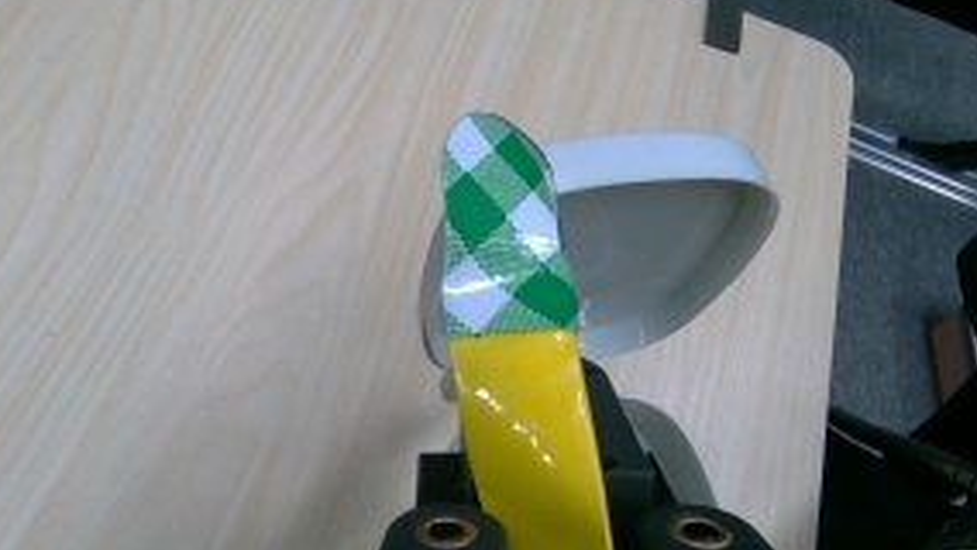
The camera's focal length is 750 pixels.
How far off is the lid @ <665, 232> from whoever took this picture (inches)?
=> 6.8 in.
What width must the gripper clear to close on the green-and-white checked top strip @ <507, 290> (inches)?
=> 0.5 in.
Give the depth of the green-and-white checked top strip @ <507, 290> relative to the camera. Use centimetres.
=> 8.6 cm.
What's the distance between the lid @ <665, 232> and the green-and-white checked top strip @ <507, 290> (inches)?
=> 3.9 in.
